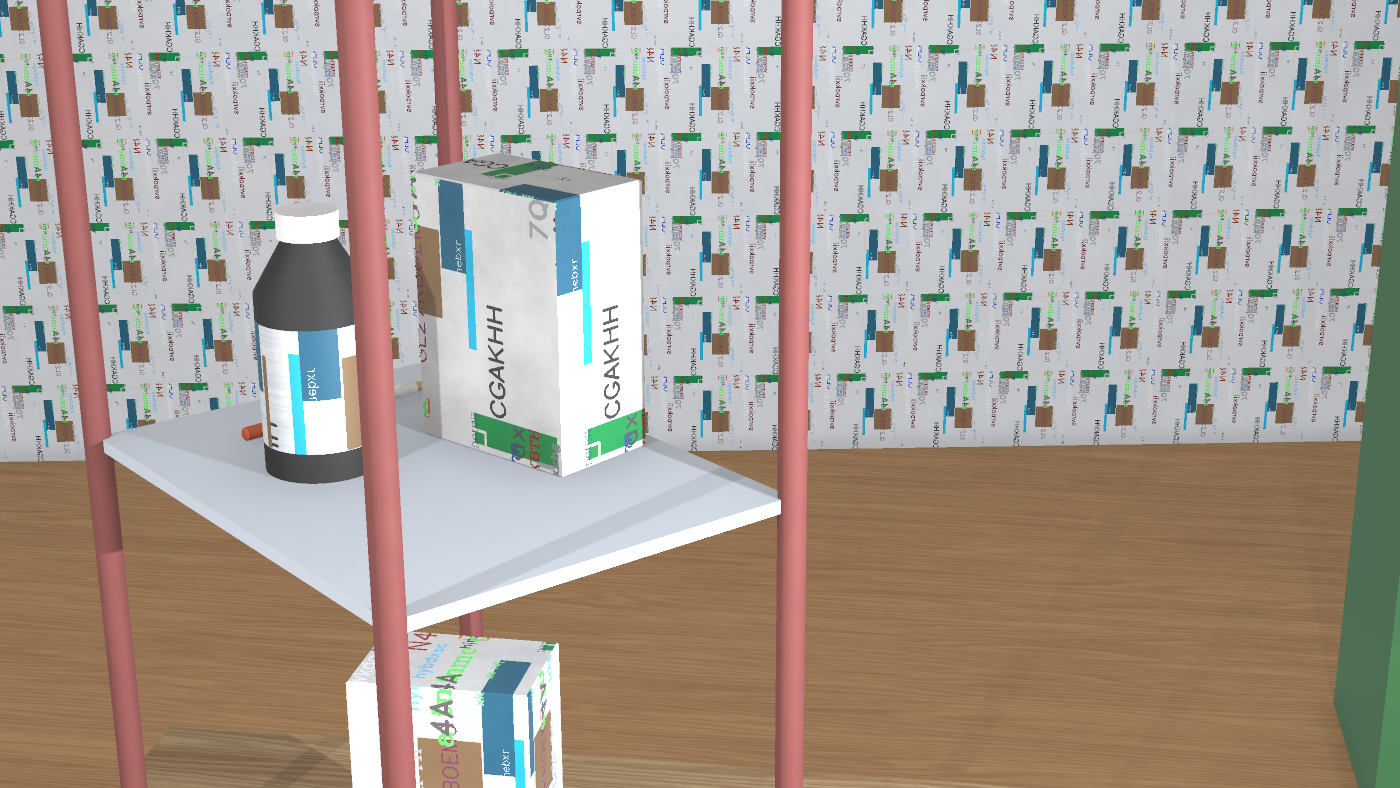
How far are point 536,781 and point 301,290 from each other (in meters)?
0.282

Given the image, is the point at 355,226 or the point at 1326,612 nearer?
the point at 355,226

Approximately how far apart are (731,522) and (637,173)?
2.856 metres

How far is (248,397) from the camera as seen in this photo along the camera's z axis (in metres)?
3.880

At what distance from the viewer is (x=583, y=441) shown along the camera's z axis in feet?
3.292

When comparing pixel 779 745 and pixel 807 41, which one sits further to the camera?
pixel 779 745

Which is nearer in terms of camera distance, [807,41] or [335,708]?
[807,41]

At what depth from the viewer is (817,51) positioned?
370.5 centimetres

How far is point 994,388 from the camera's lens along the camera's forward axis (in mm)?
3923

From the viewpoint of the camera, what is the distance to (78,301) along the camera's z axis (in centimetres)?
102.7

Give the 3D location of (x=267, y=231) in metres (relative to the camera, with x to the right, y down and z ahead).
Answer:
(-0.798, -0.300, 3.778)

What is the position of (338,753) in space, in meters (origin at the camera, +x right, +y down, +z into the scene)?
(-0.228, 0.227, 1.290)

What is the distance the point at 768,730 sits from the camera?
287.2cm

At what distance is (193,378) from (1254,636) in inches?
78.20

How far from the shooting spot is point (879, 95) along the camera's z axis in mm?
3735

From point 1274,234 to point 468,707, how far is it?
3.090 meters

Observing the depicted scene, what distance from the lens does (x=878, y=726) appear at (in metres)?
2.882

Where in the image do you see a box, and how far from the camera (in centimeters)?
[531, 310], 98.2 centimeters
